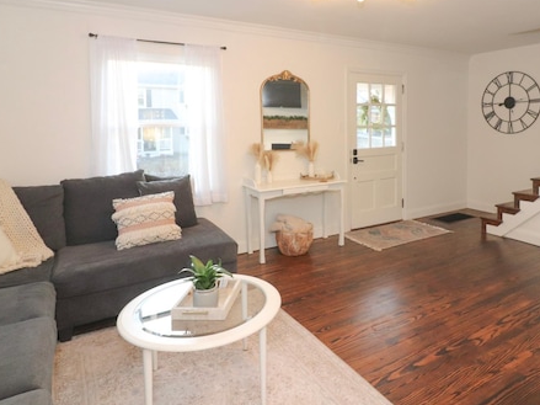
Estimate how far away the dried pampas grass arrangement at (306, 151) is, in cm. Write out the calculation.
Edges: (294, 148), (318, 148)
True size ~ 27.5 cm
Size in the image = 318 - 294 = 24 px
Focal length ~ 400 px
Depth = focal length * true size / size in the image = 400 * 27.5 / 24 = 458.3 cm
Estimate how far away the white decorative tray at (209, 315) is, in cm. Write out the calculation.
Edges: (170, 313), (241, 291)
True size ~ 34.2 cm
Size in the image = sqrt((241 - 170)**2 + (313 - 291)**2) = 74 px
Depth = focal length * true size / size in the image = 400 * 34.2 / 74 = 184.9 cm
